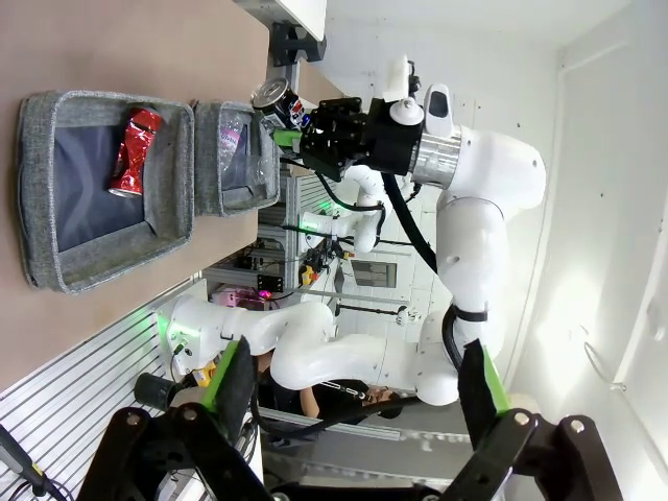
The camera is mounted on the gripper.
Which of the two, point (282, 254) or point (354, 67), is further from the camera?
A. point (354, 67) B. point (282, 254)
=> A. point (354, 67)
Which of the two, point (30, 329) or point (404, 22), is further from the camera?
A. point (404, 22) B. point (30, 329)
=> A. point (404, 22)
Which of the two, point (594, 174) or point (568, 227), is further from the camera?
A. point (594, 174) B. point (568, 227)
=> B. point (568, 227)
